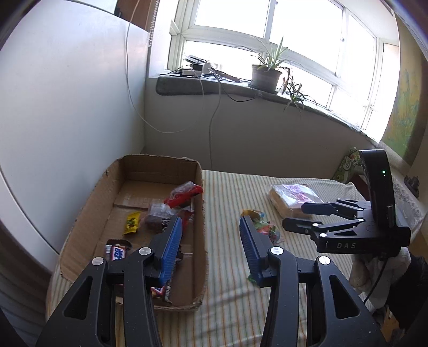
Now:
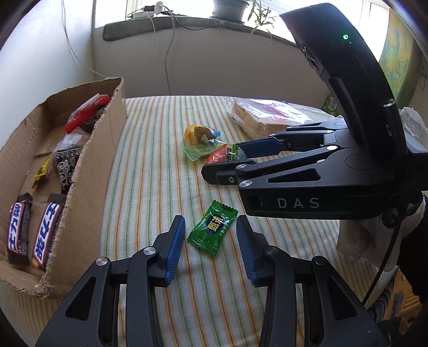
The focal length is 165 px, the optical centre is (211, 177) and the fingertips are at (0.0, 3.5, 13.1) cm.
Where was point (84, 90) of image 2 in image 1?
[162, 161]
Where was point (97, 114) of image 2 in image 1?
[192, 198]
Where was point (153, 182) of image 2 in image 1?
[225, 245]
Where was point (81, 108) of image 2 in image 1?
[180, 192]
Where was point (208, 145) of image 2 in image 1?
[257, 223]
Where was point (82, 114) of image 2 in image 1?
[182, 197]
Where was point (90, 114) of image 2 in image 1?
[187, 198]
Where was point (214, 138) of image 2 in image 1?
[261, 219]
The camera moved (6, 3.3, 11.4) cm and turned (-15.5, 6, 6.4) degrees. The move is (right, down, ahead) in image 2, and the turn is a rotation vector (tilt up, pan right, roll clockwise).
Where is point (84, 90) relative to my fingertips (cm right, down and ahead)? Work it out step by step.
In image 1: (162, 161)
Lens distortion: too large to triangulate
Depth: about 16.8 cm
Right of the camera: about -19.3 cm
Down from the camera: about -13.3 cm
Offset = (right, down, depth) - fingertips = (-19.3, -13.3, 16.8) - (0.0, 3.5, 13.1) = (-19.3, -16.8, 3.7) cm
Between the fingers? no
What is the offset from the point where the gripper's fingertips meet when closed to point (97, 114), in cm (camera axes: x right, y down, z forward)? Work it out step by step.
In image 1: (192, 198)
Lens distortion: too large to triangulate
Depth: about 12.6 cm
Right of the camera: about -11.3 cm
Down from the camera: about -6.3 cm
Offset = (right, down, depth) - fingertips = (-11.3, -6.3, 12.6) - (0.0, 3.5, 13.1) = (-11.3, -9.8, -0.5) cm
Between the fingers? no
